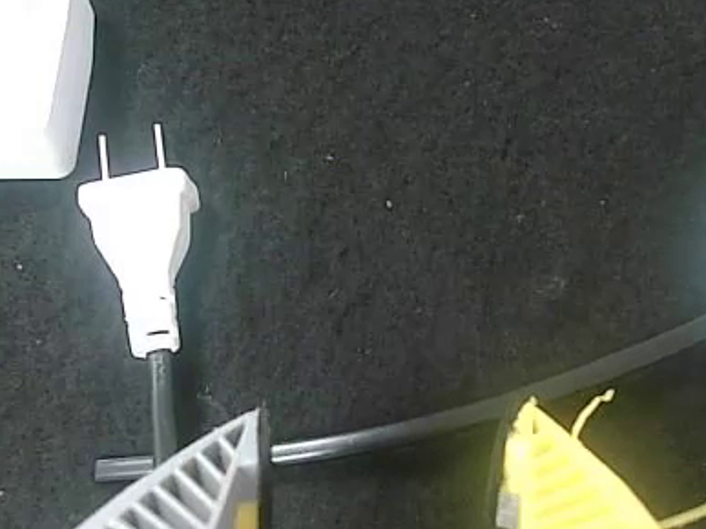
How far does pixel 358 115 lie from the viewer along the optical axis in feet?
0.68

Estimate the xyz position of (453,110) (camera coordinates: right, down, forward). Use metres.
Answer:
(0.024, -0.037, 0.205)

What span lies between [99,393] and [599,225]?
118 mm

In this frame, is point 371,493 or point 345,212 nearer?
point 371,493

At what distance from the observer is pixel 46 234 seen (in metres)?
0.20

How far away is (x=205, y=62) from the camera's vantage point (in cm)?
21.6

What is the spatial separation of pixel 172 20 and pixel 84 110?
0.115ft

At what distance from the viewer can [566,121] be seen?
0.663 ft

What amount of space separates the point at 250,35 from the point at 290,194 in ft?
0.16

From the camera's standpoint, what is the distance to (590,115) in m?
0.20

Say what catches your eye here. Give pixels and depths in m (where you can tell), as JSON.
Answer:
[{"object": "white outlet socket", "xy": [2, 64], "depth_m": 0.192}, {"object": "black cable", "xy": [407, 427]}, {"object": "loose white two-prong plug", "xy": [137, 232], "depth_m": 0.180}]

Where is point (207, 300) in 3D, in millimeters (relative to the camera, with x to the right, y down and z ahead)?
(-33, 8, 187)

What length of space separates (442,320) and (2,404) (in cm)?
9.8

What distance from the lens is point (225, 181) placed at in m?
0.20

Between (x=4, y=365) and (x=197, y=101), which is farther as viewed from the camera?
(x=197, y=101)

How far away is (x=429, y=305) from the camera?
18.4 centimetres

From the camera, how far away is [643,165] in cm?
19.6

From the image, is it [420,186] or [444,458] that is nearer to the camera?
[444,458]
